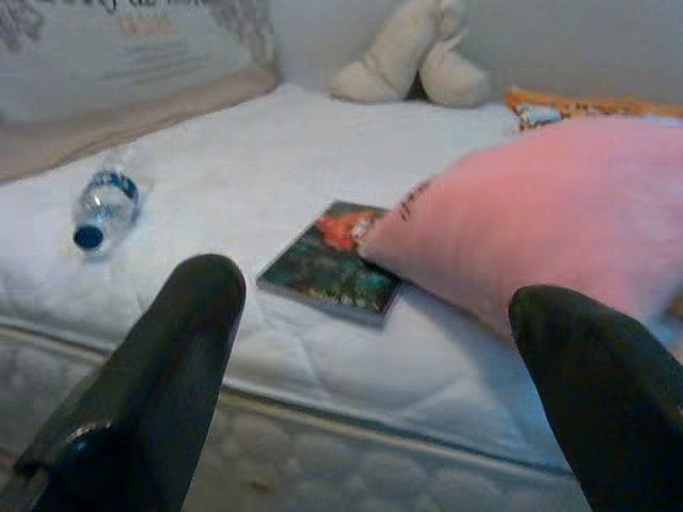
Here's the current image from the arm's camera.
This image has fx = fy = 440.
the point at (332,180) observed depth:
71 cm
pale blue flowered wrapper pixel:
Not in frame
